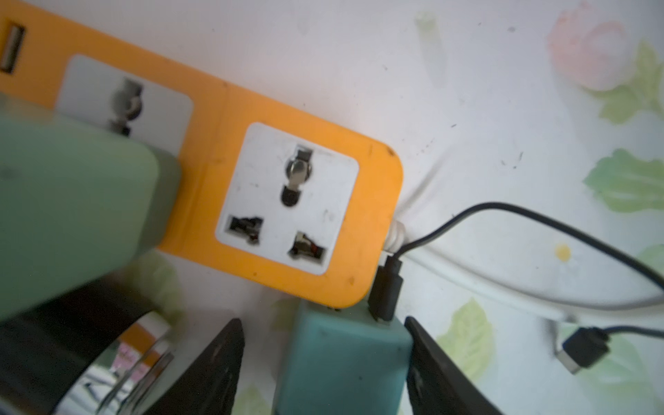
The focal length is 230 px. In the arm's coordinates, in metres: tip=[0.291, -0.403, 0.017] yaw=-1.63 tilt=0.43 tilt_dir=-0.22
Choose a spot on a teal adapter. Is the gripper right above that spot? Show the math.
Teal adapter: at (344, 358)
Spot straight below the gripper: (325, 332)
Offset right in the image ~ 0.004 m
Offset up in the image ~ 0.007 m (measured parallel to the ground, though from here the point appears below the landing spot)
Image right, in the arm's axes = (cos(yaw), sin(yaw)) = (cos(-1.63), sin(-1.63)) = (-0.059, -0.998)
Image up, in the arm's axes = (-sin(yaw), cos(yaw)) = (0.998, -0.059)
Move = offset right * image right + offset up * image up = 0.004 * (-0.059, -0.998) + 0.007 * (0.998, -0.059) = (0.007, -0.004) m
Target = tip + move = (0.291, -0.403) + (0.007, -0.004) = (0.298, -0.407) m
Length of the move = sqrt(0.007**2 + (-0.004)**2) = 0.008 m
Lined up (within 0.02 m)? 0.008 < 0.02, so yes
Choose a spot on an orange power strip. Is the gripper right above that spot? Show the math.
Orange power strip: at (215, 144)
Spot straight below the gripper: (325, 332)
Offset right in the image ~ -0.033 m
Offset up in the image ~ 0.067 m
Image right, in the arm's axes = (cos(yaw), sin(yaw)) = (cos(-1.63), sin(-1.63)) = (-0.059, -0.998)
Image up, in the arm's axes = (-sin(yaw), cos(yaw)) = (0.998, -0.059)
Move = offset right * image right + offset up * image up = -0.033 * (-0.059, -0.998) + 0.067 * (0.998, -0.059) = (0.069, 0.029) m
Target = tip + move = (0.291, -0.403) + (0.069, 0.029) = (0.360, -0.374) m
Length of the move = sqrt(0.069**2 + 0.029**2) = 0.075 m
Lined up (within 0.02 m)? 0.075 >= 0.02, so no
